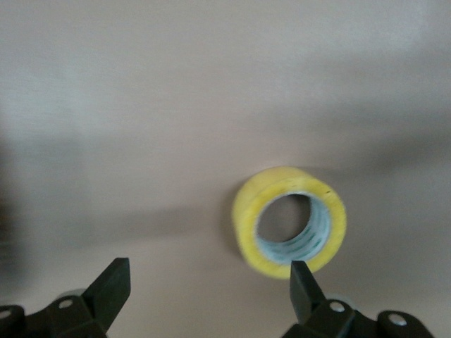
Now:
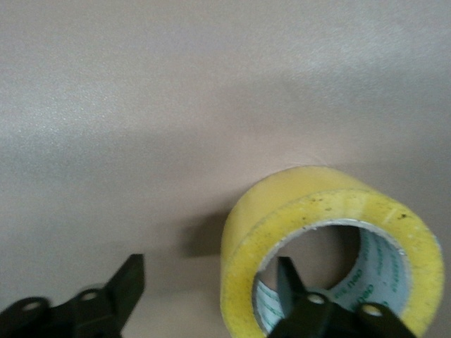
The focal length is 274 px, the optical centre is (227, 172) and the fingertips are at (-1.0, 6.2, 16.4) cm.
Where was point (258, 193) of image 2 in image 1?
[258, 178]
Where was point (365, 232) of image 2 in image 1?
[311, 200]
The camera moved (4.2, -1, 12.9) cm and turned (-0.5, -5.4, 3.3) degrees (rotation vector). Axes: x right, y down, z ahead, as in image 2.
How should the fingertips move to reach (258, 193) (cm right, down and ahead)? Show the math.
Same point in image 1: (258, 178)
Lens distortion: small
Without the rotation = (258, 178) rotated by (0.5, 5.4, -3.3) degrees = (285, 173)
Shift in x = 285 - 258 = 27 px
Pixels from centre = 285 - 227 = 58 px
Depth = (focal length * move right - pixels from centre * move ahead) / shift = (274 * 4.2 - 58 * 12.9) / 27 = (1150.8 - 748.2) / 27 = 402.6 / 27 = 14.9 cm
Right of the camera = (x - centre x) * depth / focal length = (258 - 227) * 14.9 / 274 = 1.7 cm
Down from the camera = (y - centre y) * depth / focal length = (193 - 172) * 14.9 / 274 = 1.1 cm
Offset = (right, down, depth) - fingertips = (1.7, 1.1, 14.9) - (-1.0, 6.2, 16.4) = (2.7, -5.1, -1.5) cm
Between the fingers? no
